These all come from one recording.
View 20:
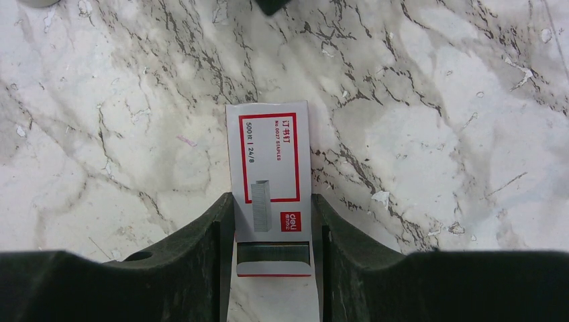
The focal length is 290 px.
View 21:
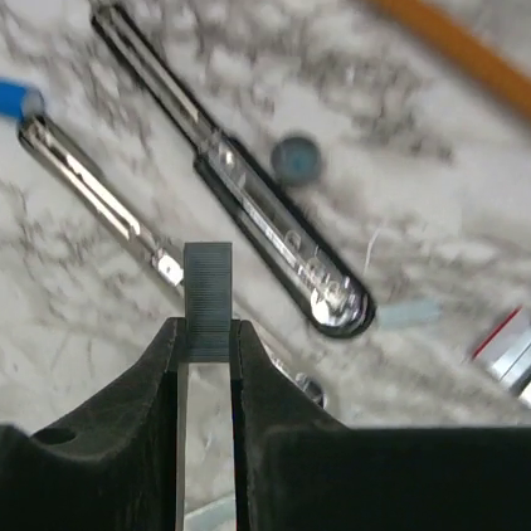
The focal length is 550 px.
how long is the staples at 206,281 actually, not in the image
3.2 centimetres.
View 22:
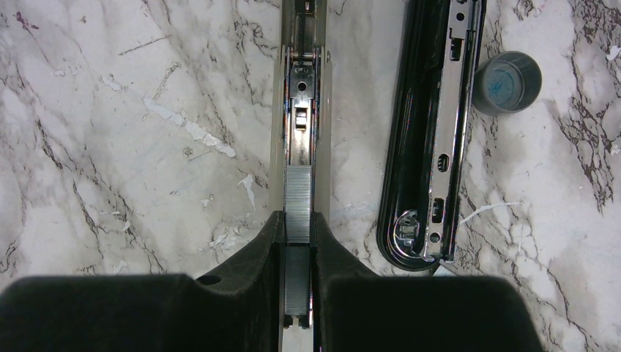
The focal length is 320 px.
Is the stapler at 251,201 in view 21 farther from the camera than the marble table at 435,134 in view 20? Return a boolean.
True
